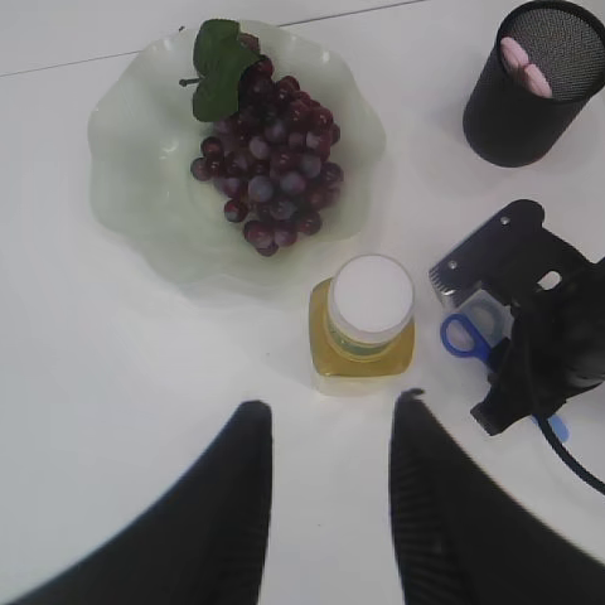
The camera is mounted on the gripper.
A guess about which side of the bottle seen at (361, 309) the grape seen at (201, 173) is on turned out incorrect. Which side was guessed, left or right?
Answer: right
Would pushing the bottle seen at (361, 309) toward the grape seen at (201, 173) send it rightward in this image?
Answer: no
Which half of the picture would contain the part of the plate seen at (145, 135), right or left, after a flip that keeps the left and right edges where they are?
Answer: left
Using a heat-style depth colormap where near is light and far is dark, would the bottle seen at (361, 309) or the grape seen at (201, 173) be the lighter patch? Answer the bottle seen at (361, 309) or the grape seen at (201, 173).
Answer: the bottle
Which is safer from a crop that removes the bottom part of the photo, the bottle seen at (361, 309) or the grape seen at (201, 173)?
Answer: the grape
